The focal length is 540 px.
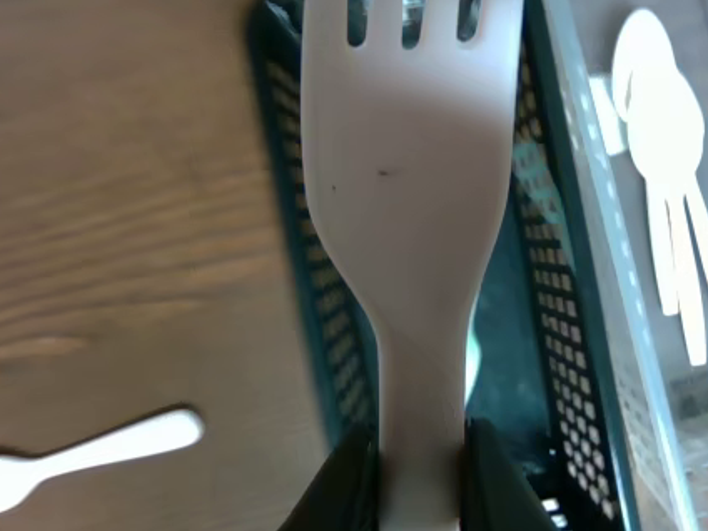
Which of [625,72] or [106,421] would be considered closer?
[625,72]

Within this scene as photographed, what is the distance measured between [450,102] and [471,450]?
0.05 m

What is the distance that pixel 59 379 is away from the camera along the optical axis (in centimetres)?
34.4

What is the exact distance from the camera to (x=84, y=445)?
1.128 feet

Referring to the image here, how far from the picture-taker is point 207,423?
33.6 cm

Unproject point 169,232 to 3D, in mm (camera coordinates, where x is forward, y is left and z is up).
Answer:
(333, 108, 19)

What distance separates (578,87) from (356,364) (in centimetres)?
16.2

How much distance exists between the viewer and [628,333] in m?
0.22

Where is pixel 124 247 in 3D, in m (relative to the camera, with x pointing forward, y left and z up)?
(0.337, 0.135, 0.011)

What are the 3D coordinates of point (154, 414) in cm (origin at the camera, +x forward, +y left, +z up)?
(33.9, 11.9, -9.0)

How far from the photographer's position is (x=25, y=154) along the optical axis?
13.41 inches

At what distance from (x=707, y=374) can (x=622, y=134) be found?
0.492 ft

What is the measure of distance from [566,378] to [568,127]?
0.399 ft

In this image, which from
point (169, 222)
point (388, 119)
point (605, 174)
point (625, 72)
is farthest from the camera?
point (169, 222)

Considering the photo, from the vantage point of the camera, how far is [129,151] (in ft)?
1.09

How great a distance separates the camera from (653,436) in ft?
0.74

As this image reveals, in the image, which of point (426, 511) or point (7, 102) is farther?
point (7, 102)

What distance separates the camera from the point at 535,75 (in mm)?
224

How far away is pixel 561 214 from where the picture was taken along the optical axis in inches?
8.90

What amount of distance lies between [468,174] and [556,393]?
237 millimetres

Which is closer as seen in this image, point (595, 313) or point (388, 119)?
point (388, 119)

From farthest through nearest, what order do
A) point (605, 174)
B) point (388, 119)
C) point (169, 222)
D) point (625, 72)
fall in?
point (169, 222) > point (625, 72) > point (605, 174) > point (388, 119)

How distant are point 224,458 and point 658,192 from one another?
299 millimetres
